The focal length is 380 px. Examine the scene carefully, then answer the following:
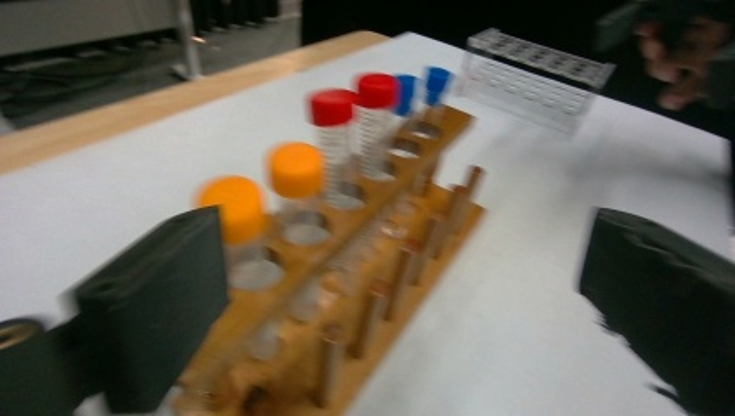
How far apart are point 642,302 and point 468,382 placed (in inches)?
6.36

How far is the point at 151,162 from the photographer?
0.322m

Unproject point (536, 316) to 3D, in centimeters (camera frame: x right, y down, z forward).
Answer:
(11.4, 7.2, 24.9)

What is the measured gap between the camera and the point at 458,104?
1.577ft

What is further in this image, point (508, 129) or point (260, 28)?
point (260, 28)

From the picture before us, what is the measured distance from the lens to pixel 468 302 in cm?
25.1

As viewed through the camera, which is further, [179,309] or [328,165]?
[328,165]

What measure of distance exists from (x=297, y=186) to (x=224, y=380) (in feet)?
0.285

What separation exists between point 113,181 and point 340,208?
22.5 cm

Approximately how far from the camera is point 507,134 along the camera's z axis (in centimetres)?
43.8

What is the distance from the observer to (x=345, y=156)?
17.1 cm

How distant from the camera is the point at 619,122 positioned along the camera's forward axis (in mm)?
504

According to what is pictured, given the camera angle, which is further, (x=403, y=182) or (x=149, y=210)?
(x=149, y=210)

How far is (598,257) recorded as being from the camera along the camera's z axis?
8.1 cm

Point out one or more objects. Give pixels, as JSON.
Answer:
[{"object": "rack", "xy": [364, 286]}]

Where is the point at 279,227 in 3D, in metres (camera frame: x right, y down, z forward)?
(-0.037, 0.009, 0.163)

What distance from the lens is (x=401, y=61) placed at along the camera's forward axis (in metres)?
0.574

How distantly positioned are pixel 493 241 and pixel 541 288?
0.050 meters
